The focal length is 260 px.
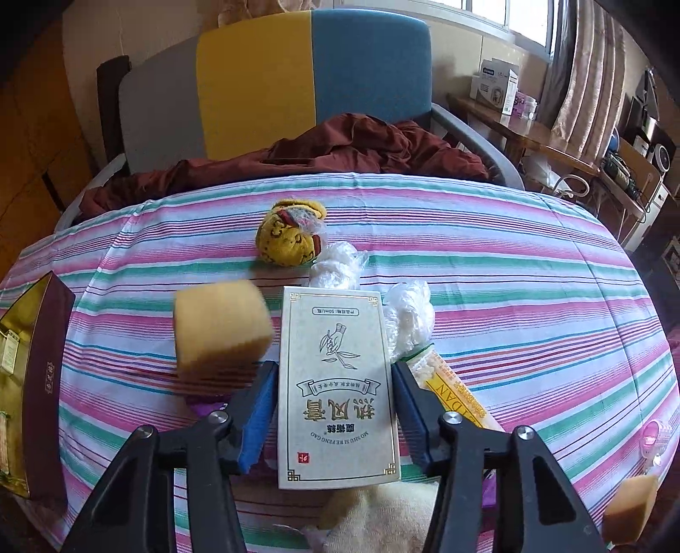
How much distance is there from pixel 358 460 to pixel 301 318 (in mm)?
69

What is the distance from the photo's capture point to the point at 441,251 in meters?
0.249

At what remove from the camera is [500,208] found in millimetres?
300

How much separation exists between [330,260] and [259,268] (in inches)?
3.21

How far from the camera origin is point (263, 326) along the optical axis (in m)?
0.168

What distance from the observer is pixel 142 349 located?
7.32 inches

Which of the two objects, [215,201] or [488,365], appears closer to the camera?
[488,365]

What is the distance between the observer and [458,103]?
2.423ft

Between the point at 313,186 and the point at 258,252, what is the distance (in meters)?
0.129

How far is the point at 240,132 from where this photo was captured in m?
0.687

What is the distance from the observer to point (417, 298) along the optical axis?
0.175 m

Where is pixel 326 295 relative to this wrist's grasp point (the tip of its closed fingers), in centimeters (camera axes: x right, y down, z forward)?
(-0.5, -3.8, 0.1)

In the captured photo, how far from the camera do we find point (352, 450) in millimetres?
93

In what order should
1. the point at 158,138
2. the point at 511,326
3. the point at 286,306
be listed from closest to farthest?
the point at 286,306 < the point at 511,326 < the point at 158,138

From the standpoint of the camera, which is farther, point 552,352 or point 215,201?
point 215,201

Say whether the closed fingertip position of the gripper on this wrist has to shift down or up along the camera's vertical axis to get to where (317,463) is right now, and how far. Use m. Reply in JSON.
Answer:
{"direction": "down", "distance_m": 0.030}

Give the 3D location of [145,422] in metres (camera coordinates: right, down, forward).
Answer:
(-0.149, 0.098, 0.149)

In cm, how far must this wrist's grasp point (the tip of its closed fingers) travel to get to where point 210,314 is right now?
9.9

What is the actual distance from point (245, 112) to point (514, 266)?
83.0 cm

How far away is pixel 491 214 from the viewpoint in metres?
0.291

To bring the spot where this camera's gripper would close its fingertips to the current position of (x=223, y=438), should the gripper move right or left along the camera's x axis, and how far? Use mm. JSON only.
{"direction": "left", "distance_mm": 36}

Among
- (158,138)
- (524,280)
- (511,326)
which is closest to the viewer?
(511,326)

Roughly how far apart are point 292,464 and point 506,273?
261mm

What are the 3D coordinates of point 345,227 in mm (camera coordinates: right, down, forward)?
(12, -74, 269)

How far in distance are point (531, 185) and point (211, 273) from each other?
97.4cm

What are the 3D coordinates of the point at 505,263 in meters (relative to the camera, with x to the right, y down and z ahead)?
(0.187, -0.037, 0.240)

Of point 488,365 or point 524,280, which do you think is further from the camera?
point 524,280
